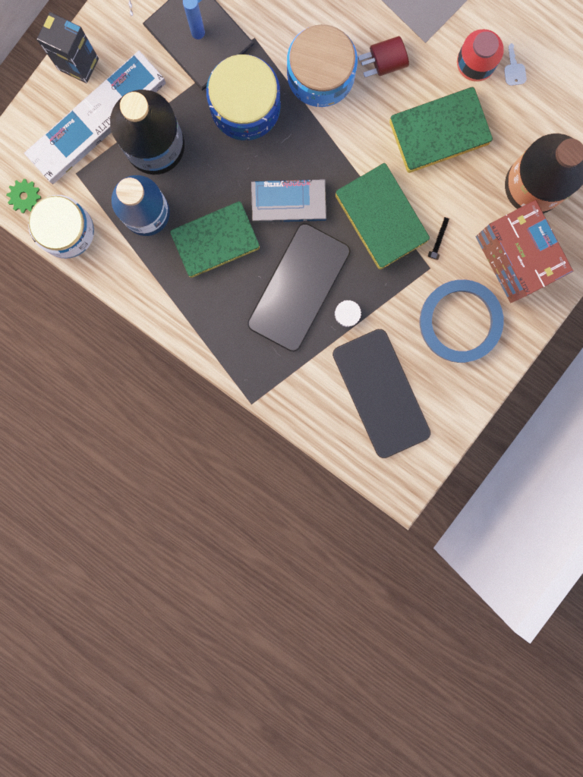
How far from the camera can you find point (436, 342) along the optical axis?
225.7 cm

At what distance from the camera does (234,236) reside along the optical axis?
2251mm

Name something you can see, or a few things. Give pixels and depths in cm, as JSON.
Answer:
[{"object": "bottle", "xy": [140, 205], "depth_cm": 209.0}]

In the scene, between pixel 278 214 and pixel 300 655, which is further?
pixel 300 655

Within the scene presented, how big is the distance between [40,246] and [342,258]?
1.241 ft

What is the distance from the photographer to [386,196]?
224.4 centimetres

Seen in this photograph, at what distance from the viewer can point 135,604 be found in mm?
2886

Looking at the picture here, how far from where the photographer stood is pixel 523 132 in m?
2.283

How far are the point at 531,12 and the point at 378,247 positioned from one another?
1.186 ft

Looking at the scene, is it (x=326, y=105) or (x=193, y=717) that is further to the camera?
(x=193, y=717)

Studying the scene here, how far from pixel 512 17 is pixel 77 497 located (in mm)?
1080

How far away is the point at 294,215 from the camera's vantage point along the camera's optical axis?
7.398ft

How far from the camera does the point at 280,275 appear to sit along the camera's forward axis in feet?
7.457

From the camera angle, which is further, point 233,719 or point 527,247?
point 233,719

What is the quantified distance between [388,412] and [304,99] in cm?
40.6

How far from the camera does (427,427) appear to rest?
2272mm

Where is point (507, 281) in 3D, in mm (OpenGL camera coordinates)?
(265, 132, -2208)

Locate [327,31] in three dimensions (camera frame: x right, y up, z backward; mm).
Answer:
(43, 430, -2170)
